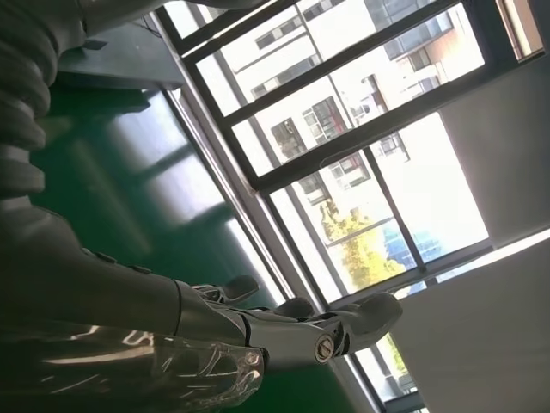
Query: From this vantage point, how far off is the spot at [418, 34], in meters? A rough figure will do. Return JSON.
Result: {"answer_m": 2.9}
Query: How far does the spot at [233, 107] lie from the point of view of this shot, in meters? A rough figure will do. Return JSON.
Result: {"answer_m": 3.5}
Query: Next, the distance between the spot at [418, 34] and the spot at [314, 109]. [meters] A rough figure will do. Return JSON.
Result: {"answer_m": 1.0}
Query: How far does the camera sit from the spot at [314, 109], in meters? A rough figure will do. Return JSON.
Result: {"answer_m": 3.3}
